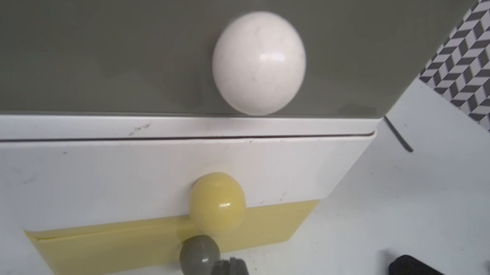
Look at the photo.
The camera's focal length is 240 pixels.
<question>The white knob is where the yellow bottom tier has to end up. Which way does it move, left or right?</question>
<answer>Right</answer>
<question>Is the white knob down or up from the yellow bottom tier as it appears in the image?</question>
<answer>Up</answer>
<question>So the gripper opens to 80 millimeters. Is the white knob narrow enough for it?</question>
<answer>Yes</answer>
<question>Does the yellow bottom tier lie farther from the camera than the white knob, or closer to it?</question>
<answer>Farther</answer>
